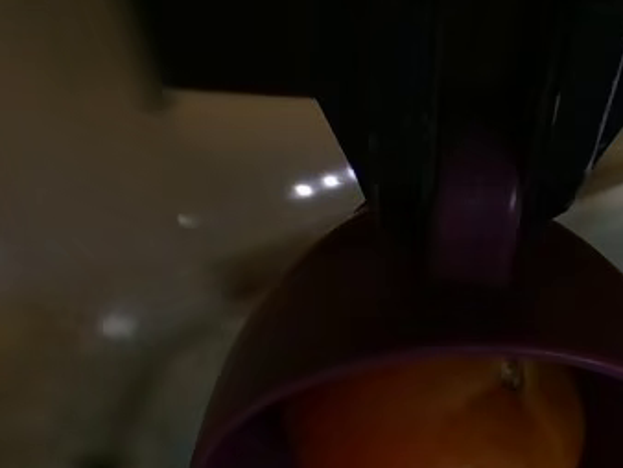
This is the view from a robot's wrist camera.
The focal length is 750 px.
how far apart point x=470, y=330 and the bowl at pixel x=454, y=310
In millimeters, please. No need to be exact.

4

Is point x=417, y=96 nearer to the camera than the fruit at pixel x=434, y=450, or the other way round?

point x=417, y=96

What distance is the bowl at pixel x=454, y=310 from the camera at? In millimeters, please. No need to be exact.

75

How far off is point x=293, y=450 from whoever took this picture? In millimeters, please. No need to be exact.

110

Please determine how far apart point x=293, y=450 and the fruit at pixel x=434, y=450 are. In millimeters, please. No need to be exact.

24

